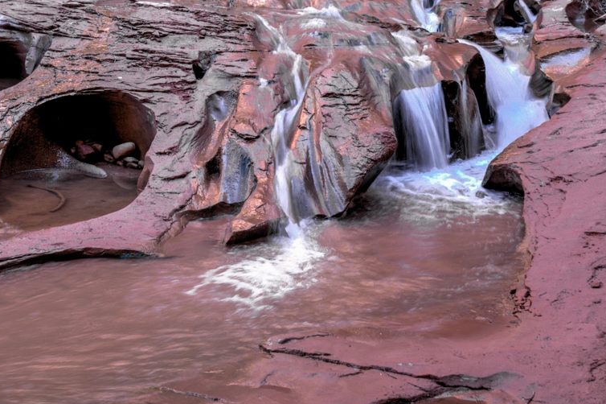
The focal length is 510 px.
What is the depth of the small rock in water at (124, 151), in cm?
625.0
